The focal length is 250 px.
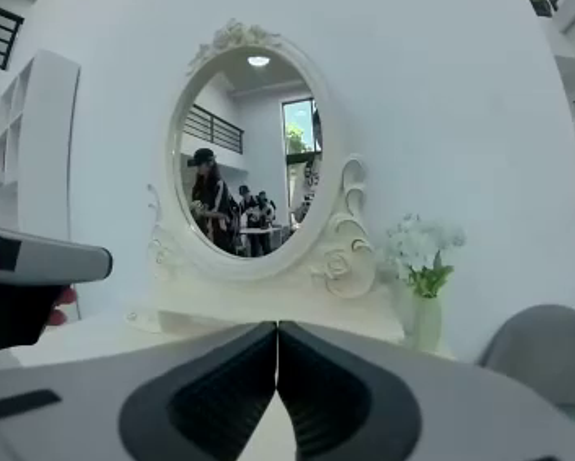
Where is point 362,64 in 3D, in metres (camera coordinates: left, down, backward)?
(-0.161, -0.339, -0.430)

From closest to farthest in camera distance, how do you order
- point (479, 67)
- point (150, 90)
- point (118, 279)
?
point (479, 67) → point (150, 90) → point (118, 279)

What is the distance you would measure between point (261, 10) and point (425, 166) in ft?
1.682

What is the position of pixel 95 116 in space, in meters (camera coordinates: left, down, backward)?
(0.632, -0.358, -0.618)

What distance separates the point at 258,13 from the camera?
0.440 meters

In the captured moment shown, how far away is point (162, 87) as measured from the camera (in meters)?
0.531

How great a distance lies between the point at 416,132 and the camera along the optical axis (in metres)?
0.438

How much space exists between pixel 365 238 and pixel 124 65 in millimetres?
824

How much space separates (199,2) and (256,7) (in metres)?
0.177

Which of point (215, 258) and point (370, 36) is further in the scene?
point (215, 258)

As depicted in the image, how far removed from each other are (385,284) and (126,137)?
77.3 centimetres

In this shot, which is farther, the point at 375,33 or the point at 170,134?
the point at 170,134

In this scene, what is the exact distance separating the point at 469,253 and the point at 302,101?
47.4cm

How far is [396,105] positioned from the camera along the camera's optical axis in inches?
17.14

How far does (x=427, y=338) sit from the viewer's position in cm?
45.6

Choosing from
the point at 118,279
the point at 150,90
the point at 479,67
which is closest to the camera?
the point at 479,67

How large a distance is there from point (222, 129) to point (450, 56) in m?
0.536

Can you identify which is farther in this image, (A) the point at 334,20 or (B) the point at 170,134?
(B) the point at 170,134

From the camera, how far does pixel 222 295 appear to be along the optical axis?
23.57 inches

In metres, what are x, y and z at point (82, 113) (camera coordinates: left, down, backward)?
(0.719, -0.391, -0.636)

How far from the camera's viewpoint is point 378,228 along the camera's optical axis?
1.601 feet

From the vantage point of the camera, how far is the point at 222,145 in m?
0.546

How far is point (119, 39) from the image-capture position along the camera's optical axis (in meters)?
0.540
